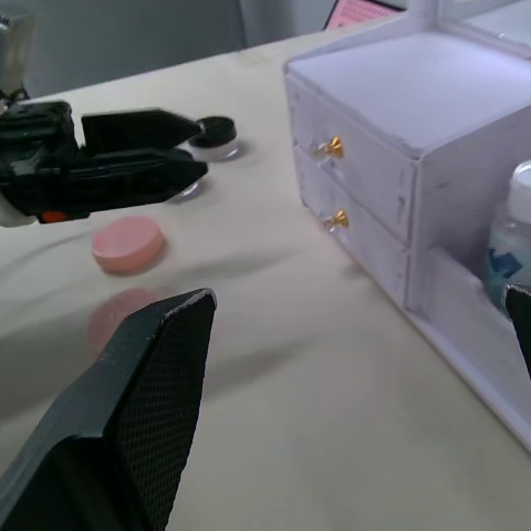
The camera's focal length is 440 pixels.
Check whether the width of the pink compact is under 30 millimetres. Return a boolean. false
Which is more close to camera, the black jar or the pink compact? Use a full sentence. Weighing the black jar against the pink compact for camera distance, the nearer is the pink compact.
